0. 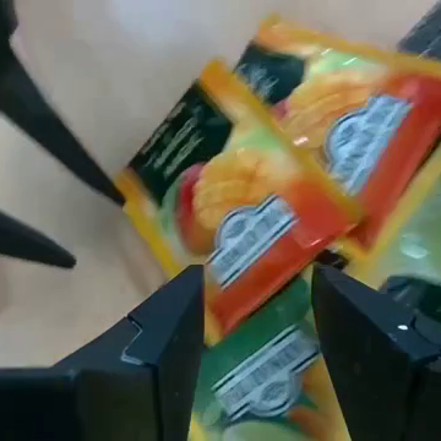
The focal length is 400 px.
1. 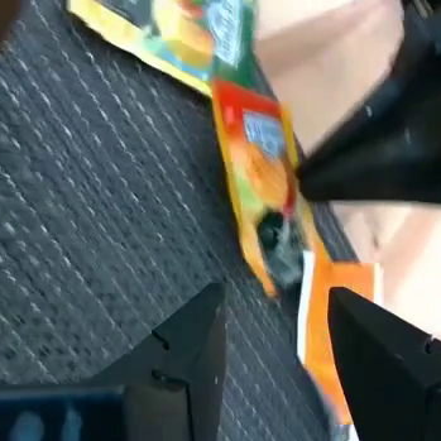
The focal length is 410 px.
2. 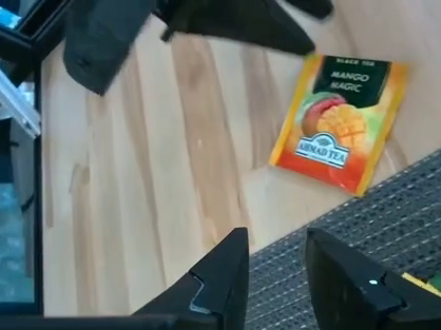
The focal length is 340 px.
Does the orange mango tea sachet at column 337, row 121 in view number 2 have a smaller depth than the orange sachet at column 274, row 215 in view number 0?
no
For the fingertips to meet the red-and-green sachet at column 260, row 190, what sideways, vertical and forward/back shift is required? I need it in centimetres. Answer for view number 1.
0.4 left / 1.5 up / 6.3 forward
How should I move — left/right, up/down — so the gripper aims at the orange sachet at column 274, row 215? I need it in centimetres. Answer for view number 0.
0.4 right / 1.3 up
